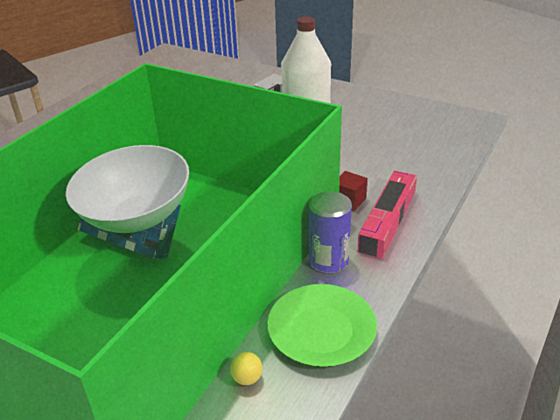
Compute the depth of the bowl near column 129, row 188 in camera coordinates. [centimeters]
Approximately 101.3cm.
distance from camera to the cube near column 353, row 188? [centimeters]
Approximately 110.2cm.
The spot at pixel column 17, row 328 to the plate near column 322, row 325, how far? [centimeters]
approx 45.4cm
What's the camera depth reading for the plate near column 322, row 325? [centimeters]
Close to 90.3cm.
